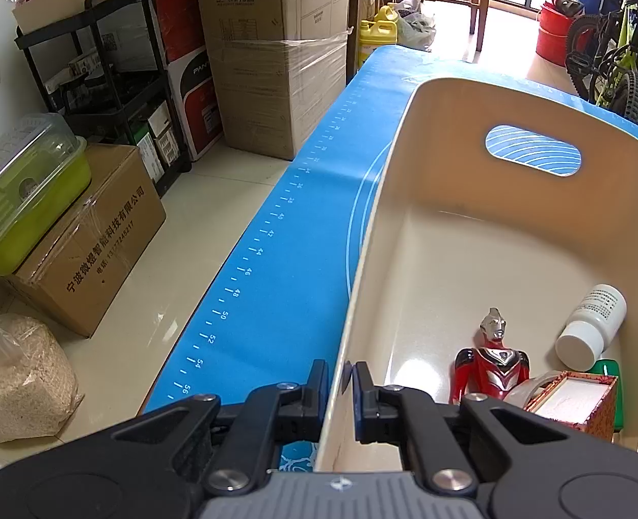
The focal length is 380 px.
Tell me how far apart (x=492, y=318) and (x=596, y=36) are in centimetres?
154.1

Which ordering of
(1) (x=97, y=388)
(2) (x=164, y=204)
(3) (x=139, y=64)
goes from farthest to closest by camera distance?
(2) (x=164, y=204), (3) (x=139, y=64), (1) (x=97, y=388)

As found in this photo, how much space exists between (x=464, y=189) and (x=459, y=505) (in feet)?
0.887

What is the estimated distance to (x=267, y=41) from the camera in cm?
76.8

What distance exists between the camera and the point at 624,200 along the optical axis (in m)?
0.217

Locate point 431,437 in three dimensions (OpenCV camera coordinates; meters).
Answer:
(0.023, 0.037, 0.070)

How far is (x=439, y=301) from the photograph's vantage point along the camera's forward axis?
251mm

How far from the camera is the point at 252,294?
0.259m

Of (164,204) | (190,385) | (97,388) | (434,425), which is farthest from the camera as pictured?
(164,204)

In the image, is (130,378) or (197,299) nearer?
(130,378)

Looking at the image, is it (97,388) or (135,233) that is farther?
(135,233)

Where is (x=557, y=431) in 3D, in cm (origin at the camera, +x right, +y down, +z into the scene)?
(5.0, 3.6, 6.3)

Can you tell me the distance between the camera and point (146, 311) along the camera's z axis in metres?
0.762

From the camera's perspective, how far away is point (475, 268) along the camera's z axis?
267 mm

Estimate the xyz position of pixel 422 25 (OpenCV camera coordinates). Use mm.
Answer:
(434, -1038, 1397)

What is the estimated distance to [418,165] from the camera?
26.8 cm

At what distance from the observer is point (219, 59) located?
2.811 ft

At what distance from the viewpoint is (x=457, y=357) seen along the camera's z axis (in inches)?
8.36

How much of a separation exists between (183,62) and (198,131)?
0.230 metres

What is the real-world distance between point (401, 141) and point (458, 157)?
0.328ft

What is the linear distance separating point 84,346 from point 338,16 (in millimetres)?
1066

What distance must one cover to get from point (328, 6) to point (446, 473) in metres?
1.057
